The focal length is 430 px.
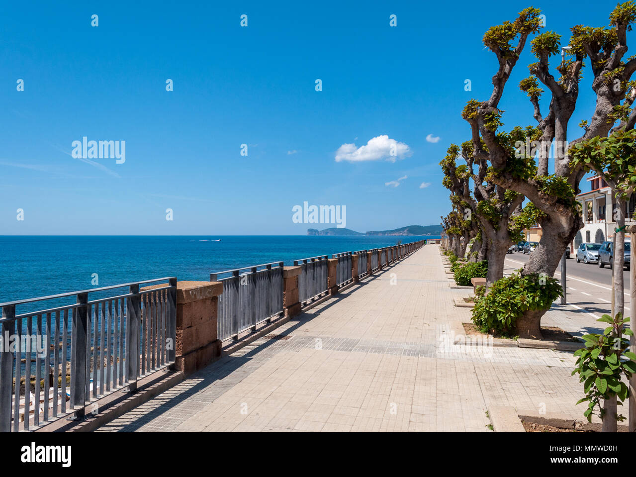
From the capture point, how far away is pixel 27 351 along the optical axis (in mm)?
3787

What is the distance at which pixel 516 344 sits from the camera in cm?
834

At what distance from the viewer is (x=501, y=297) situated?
879 cm

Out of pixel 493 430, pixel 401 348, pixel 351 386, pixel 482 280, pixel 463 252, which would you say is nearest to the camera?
pixel 493 430

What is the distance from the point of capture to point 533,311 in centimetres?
855

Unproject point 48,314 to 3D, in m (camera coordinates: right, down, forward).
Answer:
(-2.55, 0.72, 4.05)

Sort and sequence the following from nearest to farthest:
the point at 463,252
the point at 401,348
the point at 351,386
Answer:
the point at 351,386 → the point at 401,348 → the point at 463,252

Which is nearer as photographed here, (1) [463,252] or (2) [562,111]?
(2) [562,111]

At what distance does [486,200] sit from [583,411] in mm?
7979

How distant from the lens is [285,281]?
417 inches

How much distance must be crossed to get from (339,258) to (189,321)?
35.5 ft

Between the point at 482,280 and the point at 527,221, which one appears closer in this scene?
the point at 527,221

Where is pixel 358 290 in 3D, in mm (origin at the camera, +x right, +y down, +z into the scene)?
(1572, 2039, 16667)

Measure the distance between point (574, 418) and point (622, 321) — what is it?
65.0 inches

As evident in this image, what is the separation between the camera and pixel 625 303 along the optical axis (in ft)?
44.4

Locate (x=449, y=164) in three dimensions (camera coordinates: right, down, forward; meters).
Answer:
(5.86, -3.28, 19.05)

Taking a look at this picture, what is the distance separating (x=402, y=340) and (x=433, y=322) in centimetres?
225

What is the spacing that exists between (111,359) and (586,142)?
235 inches

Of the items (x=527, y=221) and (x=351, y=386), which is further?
(x=527, y=221)

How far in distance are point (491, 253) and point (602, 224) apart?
145ft

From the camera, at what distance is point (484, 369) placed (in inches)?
270

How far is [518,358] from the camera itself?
7560 millimetres

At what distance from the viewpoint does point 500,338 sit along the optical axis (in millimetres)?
8692
